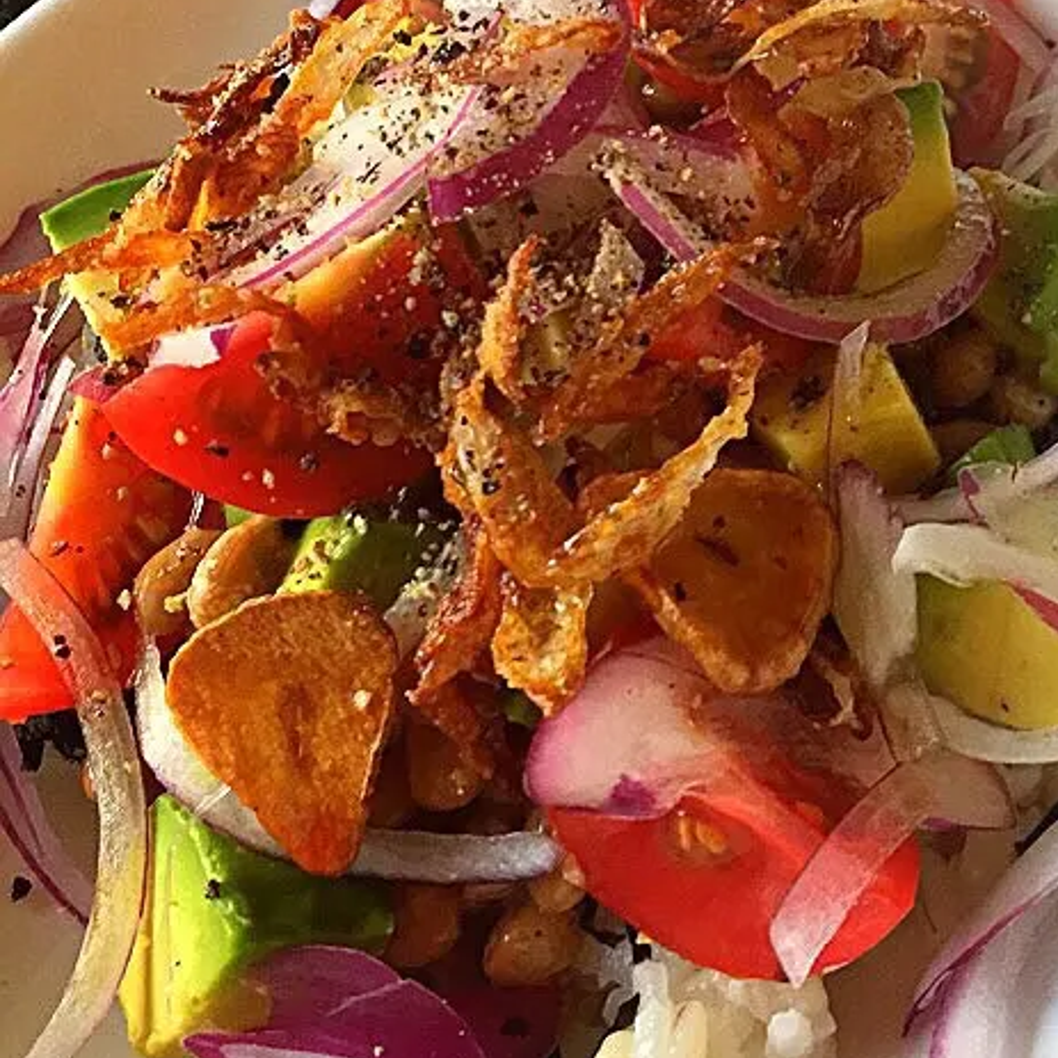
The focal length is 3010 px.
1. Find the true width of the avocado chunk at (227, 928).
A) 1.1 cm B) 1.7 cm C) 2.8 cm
C
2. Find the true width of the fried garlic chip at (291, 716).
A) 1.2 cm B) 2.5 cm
B
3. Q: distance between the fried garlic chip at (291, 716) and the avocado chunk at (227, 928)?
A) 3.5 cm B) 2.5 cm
B
